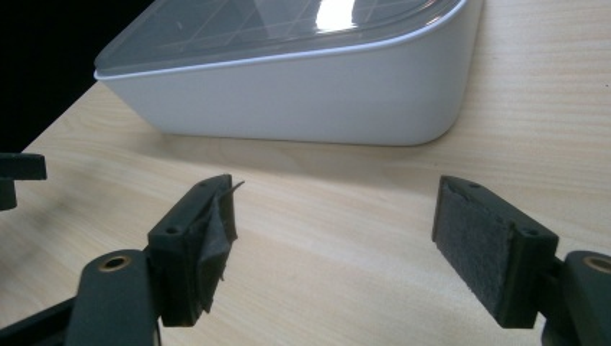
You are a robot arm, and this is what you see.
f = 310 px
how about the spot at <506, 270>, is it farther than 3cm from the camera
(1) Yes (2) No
1

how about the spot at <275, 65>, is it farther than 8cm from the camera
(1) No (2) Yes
2

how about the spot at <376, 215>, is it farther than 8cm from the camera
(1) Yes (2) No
1

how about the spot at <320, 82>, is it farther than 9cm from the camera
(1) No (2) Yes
2

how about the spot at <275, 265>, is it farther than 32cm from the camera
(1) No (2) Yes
1

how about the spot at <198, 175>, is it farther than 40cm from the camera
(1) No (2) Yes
1

